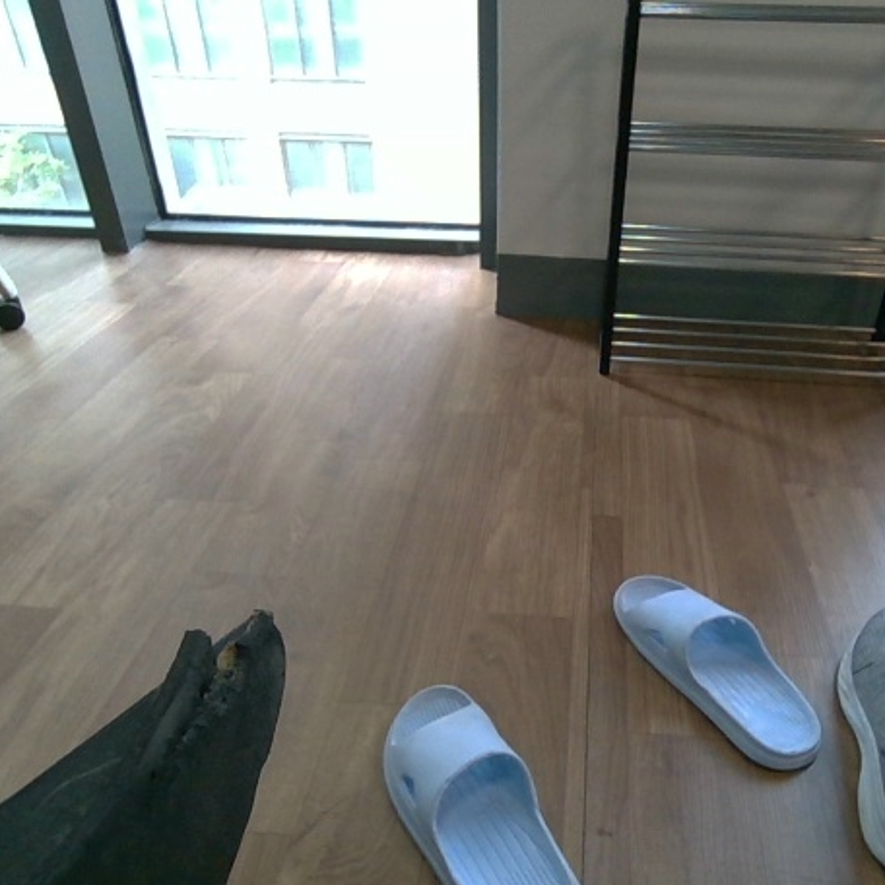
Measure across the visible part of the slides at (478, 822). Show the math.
True size ≈ 9.4 cm
Opposite edges: (422, 851), (537, 793)
Apparent size = √((537 − 422)² + (851 − 793)²) = 129 px
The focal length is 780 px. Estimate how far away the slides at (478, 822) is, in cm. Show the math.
Distance = focal length × true size / apparent size = 780 × 9.4 / 129 = 56.8 cm
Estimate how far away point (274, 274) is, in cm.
173.0
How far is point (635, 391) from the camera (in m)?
1.222
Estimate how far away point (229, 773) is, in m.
0.084
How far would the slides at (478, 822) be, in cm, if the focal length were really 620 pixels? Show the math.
Distance = focal length × true size / apparent size = 620 × 9.4 / 129 = 45.2 cm
